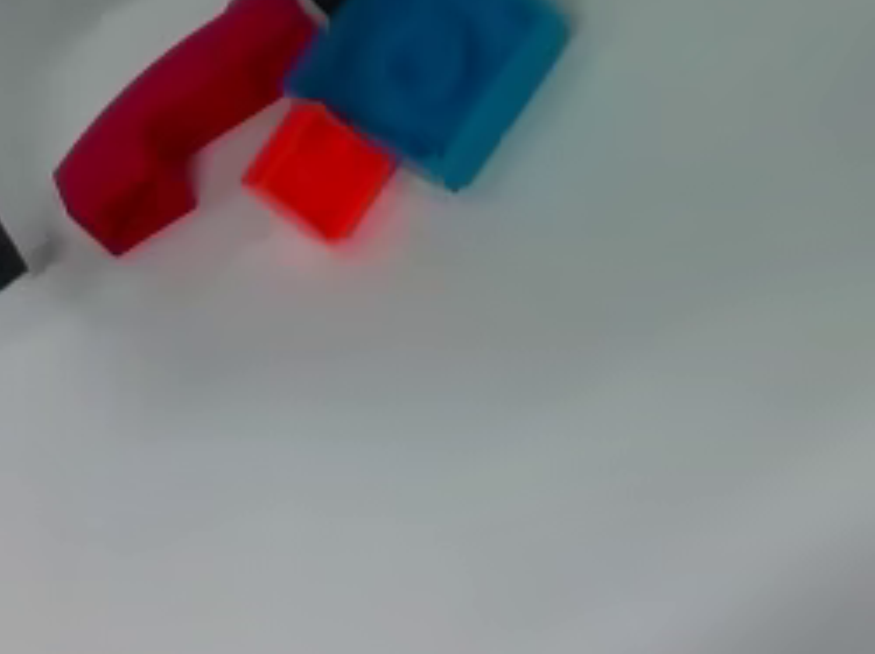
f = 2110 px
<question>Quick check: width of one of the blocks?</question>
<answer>19 mm</answer>
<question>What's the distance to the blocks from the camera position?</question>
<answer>320 mm</answer>
